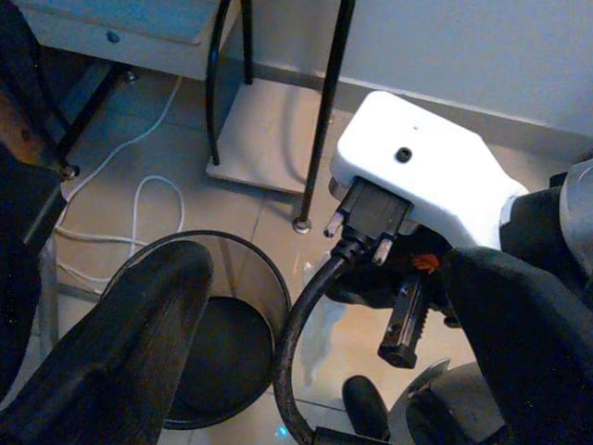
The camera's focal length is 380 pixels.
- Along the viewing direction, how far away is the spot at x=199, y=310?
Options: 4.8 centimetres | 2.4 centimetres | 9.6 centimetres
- 9.6 centimetres
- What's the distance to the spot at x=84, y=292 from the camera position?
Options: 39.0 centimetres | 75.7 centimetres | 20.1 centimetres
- 75.7 centimetres
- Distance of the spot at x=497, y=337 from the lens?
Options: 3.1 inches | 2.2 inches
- 3.1 inches
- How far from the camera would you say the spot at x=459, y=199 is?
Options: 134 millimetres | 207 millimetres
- 134 millimetres
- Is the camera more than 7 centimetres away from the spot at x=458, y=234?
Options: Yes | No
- Yes
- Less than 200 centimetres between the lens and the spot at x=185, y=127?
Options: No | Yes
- Yes
